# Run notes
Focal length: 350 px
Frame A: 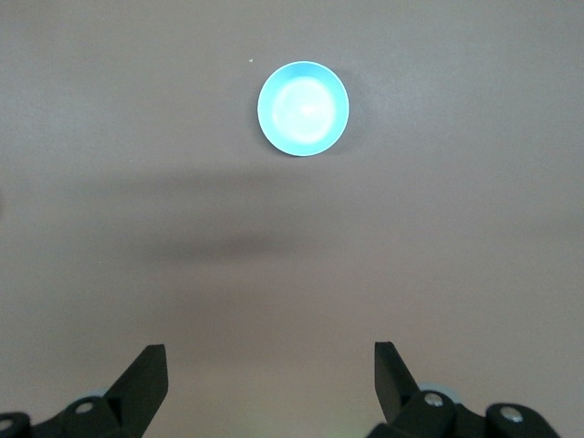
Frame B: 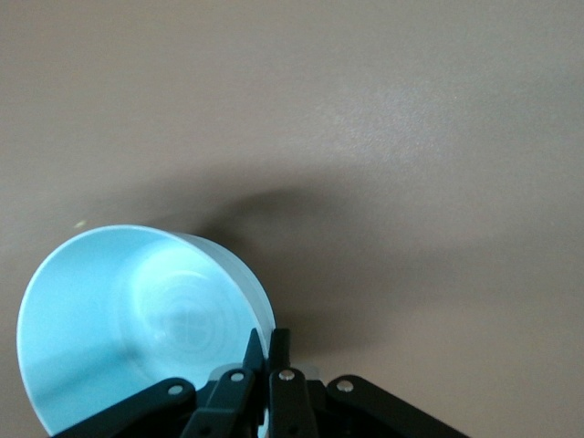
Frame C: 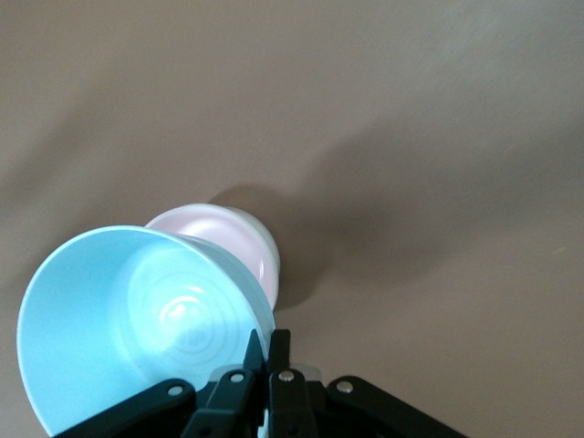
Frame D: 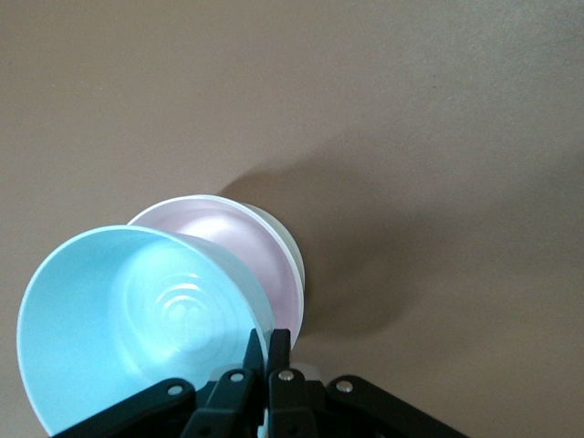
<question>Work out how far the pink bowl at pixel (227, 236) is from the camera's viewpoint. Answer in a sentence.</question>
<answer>Judging by eye, the pink bowl at pixel (227, 236) is 22.9 centimetres from the camera.</answer>
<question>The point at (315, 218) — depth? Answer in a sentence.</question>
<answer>The point at (315, 218) appears at a camera distance of 22.9 centimetres.</answer>
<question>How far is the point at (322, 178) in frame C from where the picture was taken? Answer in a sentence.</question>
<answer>The picture puts the point at (322, 178) in frame C at a depth of 28.9 centimetres.</answer>
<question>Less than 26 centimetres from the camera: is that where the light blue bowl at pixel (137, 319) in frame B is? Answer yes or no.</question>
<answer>yes</answer>
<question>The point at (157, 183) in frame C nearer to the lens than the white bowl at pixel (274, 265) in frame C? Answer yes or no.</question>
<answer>no</answer>
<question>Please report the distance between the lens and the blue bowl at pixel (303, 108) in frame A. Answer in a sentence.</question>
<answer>From the lens, the blue bowl at pixel (303, 108) in frame A is about 49.3 centimetres away.</answer>
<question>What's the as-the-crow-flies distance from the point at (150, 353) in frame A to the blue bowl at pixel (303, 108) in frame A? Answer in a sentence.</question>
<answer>Between the point at (150, 353) in frame A and the blue bowl at pixel (303, 108) in frame A, the distance is 41.9 centimetres.</answer>
